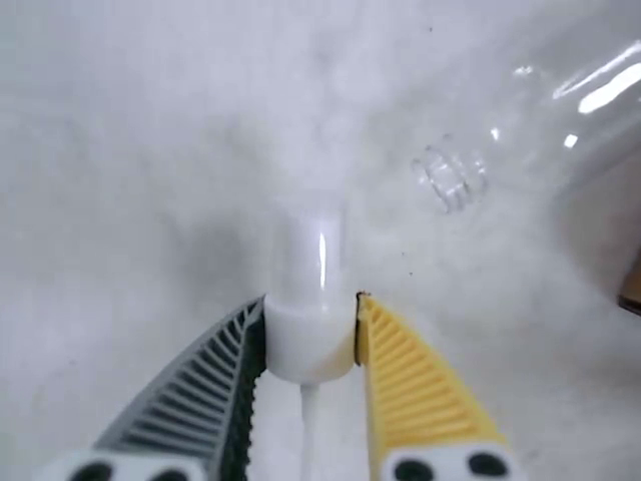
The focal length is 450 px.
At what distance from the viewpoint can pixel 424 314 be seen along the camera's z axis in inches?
6.08

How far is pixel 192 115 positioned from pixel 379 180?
0.064m

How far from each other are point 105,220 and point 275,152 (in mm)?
59

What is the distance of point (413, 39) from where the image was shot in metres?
0.150

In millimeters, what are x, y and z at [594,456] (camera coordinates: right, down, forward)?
(98, 77, 162)

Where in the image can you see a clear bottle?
(505, 139)

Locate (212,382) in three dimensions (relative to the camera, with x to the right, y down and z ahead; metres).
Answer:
(-0.023, 0.030, 0.095)

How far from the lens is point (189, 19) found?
0.474 feet

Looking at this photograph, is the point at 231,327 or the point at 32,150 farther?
the point at 32,150

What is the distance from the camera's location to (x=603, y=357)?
0.161 m

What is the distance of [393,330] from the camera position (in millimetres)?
114

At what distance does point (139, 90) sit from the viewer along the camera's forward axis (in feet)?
0.473

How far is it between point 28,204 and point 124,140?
0.036m

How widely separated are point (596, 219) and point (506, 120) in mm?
47

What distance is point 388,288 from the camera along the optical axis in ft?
0.502

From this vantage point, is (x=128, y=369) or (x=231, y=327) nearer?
(x=231, y=327)

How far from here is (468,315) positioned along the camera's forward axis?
156mm
